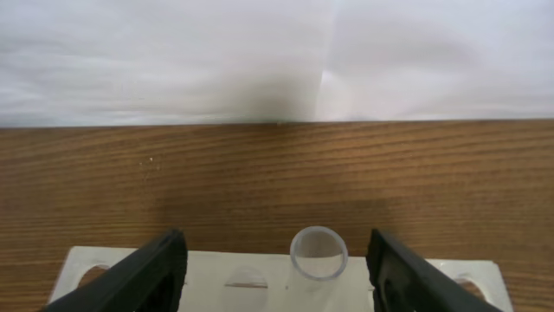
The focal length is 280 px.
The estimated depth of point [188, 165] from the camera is 25.0 cm.
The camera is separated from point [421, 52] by 20.6 cm.
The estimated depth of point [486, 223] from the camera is 21.8 cm.
